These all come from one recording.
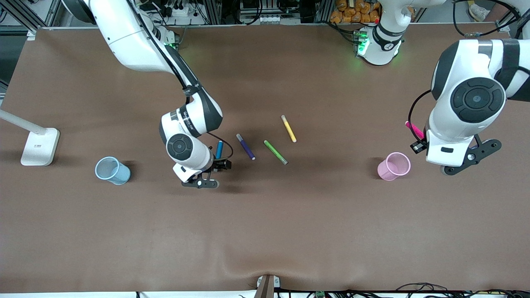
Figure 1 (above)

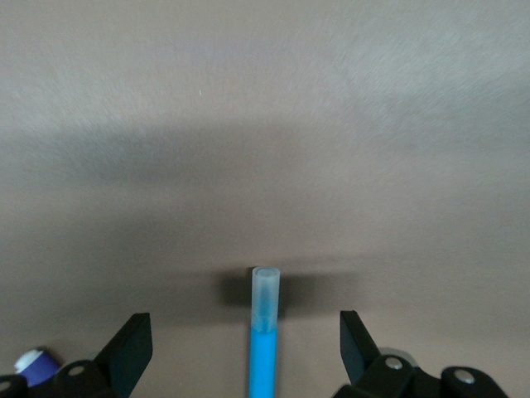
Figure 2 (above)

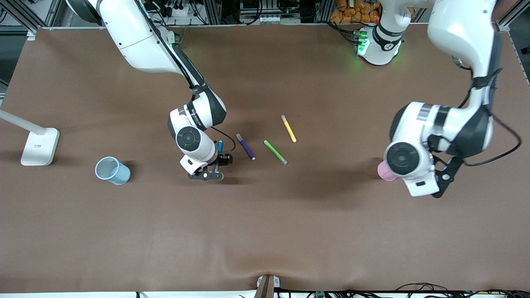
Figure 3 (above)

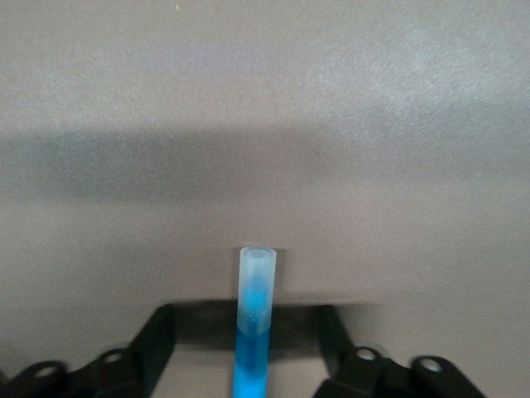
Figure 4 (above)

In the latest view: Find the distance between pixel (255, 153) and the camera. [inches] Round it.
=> 5 inches.
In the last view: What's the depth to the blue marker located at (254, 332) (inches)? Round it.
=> 5 inches.
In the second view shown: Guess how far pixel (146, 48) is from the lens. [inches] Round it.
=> 6 inches.
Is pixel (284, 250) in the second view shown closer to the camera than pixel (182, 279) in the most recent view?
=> No.
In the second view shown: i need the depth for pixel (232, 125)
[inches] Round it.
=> 7 inches.
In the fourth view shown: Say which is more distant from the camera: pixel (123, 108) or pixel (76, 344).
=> Pixel (76, 344).
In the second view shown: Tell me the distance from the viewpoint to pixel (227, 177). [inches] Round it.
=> 7 inches.
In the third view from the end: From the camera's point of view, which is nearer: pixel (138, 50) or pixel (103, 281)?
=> Pixel (138, 50).
